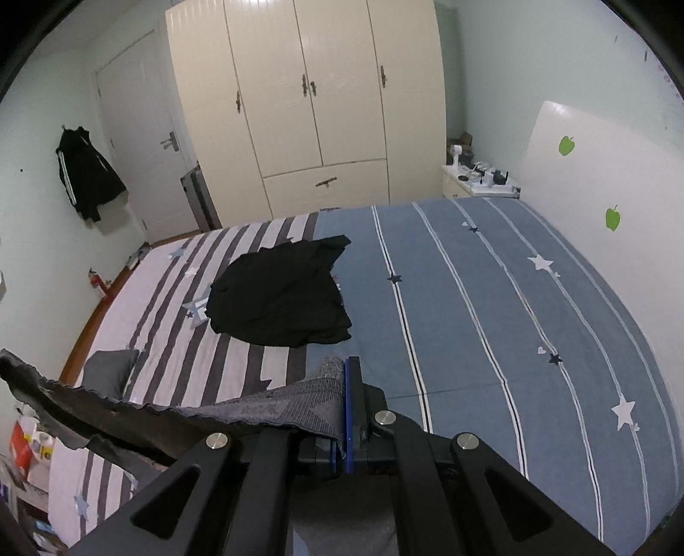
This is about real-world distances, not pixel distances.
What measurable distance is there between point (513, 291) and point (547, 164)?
2.324ft

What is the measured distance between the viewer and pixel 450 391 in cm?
46.3

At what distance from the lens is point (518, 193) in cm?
104.8

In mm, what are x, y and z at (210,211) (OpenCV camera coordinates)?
(-978, -635, 1736)

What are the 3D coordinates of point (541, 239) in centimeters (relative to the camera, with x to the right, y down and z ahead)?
(74.5, -21.4, 76.6)

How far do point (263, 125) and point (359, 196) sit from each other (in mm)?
763

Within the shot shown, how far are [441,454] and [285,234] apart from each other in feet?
3.217

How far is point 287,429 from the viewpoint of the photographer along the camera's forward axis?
79mm

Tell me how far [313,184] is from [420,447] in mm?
1676

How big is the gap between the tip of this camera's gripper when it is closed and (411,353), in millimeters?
446

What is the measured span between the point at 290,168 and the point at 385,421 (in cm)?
165.0

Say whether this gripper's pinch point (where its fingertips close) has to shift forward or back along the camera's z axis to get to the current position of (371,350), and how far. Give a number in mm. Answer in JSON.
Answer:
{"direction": "forward", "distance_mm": 435}

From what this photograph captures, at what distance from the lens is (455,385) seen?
470 mm

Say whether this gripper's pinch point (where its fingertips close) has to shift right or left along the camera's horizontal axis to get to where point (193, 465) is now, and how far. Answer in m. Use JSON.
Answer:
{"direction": "left", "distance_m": 0.044}

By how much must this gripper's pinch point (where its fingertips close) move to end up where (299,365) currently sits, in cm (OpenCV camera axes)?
(-9.3, 11.1, 42.7)

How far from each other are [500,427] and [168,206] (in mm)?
2860

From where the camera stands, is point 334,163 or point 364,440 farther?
point 334,163

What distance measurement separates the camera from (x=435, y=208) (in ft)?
3.195

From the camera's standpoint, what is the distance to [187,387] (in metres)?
0.539

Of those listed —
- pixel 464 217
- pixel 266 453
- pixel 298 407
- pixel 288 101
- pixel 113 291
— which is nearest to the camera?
pixel 266 453

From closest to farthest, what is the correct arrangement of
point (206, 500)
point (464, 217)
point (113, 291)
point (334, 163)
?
1. point (206, 500)
2. point (464, 217)
3. point (334, 163)
4. point (113, 291)

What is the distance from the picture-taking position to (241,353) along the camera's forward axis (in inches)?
23.45

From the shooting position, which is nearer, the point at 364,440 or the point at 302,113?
the point at 364,440

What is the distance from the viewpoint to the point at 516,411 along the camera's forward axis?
0.399m

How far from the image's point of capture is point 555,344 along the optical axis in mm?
481

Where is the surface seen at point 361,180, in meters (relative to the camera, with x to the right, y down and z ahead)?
(0.125, -0.728, 1.540)

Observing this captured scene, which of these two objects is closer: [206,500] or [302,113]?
[206,500]
